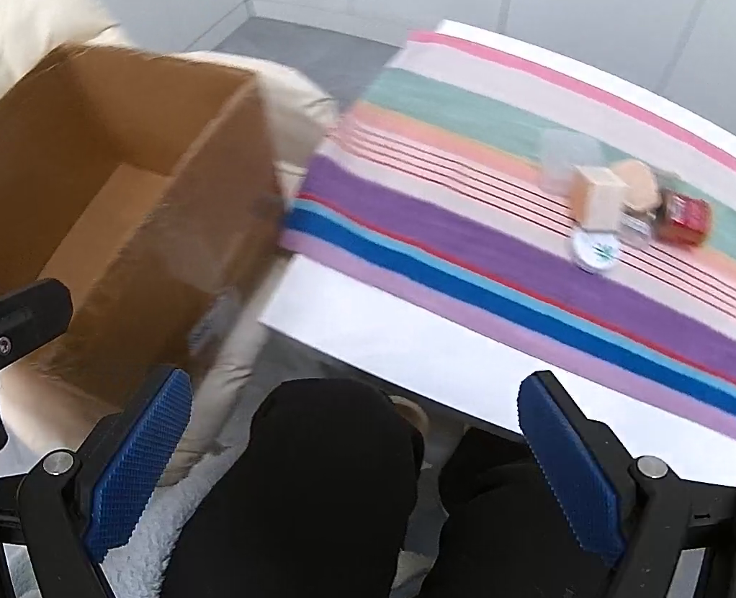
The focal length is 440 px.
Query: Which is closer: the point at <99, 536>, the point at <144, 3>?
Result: the point at <99, 536>
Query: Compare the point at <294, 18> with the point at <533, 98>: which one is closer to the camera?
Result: the point at <533, 98>
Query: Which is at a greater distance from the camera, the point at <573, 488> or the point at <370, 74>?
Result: the point at <370, 74>
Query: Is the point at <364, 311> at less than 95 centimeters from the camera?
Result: yes
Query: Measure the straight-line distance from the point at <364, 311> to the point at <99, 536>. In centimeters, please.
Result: 35.5 centimeters
